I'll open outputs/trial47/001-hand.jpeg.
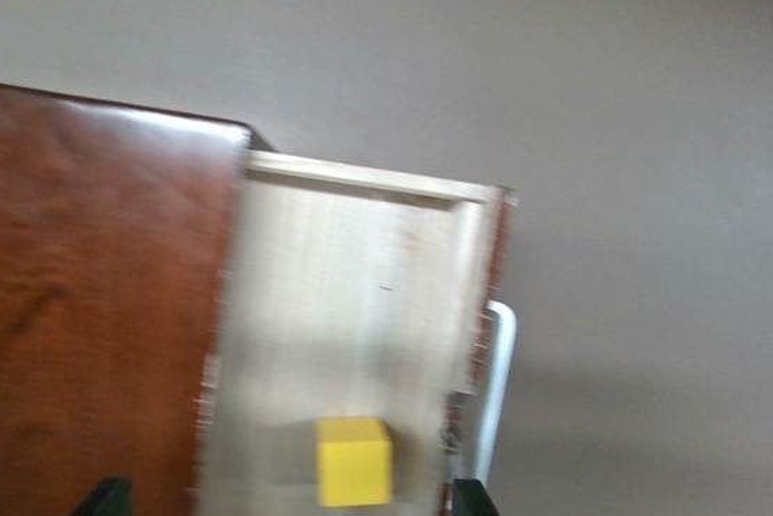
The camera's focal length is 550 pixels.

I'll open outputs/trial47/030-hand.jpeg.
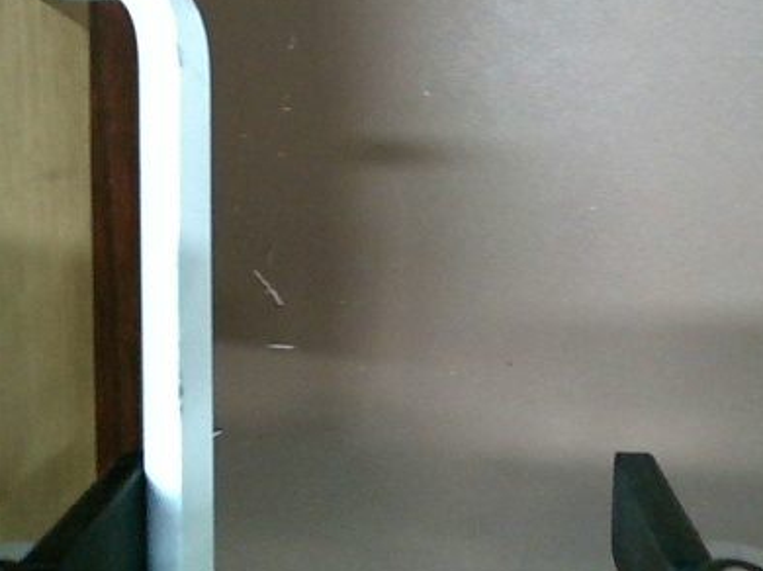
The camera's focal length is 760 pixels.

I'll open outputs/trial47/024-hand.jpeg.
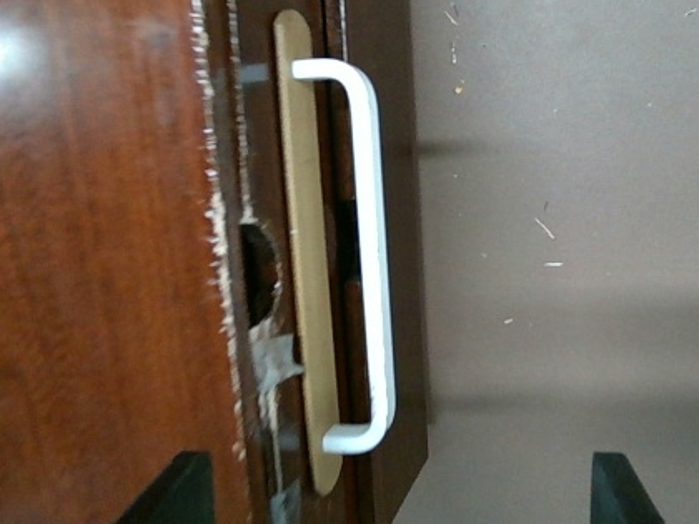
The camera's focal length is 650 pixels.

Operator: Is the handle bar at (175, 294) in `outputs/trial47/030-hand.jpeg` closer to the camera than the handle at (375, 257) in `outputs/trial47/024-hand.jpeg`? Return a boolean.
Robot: True
